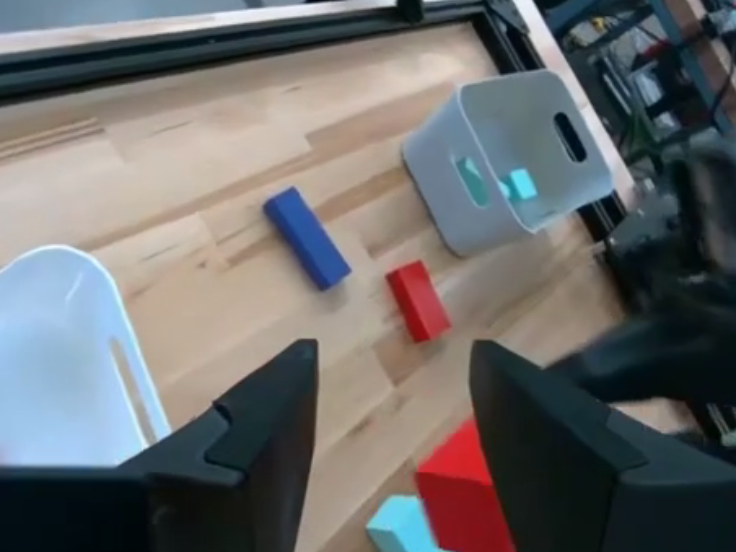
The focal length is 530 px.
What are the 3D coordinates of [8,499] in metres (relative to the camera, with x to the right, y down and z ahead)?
(-0.024, 0.015, 0.034)

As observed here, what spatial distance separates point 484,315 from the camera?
48.4 centimetres

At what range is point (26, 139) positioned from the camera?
0.966ft

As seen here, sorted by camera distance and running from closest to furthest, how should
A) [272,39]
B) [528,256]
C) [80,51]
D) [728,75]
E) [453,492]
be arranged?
1. [453,492]
2. [80,51]
3. [272,39]
4. [528,256]
5. [728,75]

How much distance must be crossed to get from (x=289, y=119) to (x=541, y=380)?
1.208ft

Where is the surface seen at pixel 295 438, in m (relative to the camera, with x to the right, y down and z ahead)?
(-0.011, 0.024, 0.077)

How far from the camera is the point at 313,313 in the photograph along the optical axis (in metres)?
0.374

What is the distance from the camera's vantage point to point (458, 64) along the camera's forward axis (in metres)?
0.587

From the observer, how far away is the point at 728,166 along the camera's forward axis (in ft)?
0.619

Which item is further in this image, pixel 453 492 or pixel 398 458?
pixel 398 458

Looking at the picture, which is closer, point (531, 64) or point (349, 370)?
point (349, 370)

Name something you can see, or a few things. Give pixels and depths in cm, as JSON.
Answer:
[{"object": "teal block", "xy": [520, 184], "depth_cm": 53.0}]

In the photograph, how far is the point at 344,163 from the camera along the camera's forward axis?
1.431 feet

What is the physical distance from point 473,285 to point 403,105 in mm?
185

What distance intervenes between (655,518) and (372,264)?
0.369m

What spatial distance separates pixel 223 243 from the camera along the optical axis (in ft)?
1.145

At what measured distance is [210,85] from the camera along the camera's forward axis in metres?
0.381

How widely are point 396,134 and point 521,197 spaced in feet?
0.466
